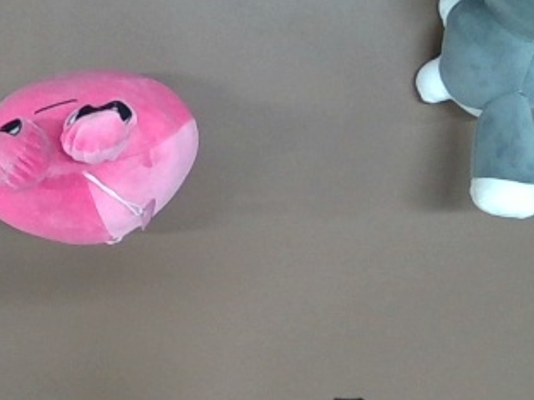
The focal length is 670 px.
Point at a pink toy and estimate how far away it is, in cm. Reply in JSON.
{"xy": [81, 152], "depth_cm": 44.7}
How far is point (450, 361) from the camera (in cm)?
67.2
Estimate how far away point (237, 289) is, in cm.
66.3
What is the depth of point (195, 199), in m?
0.646
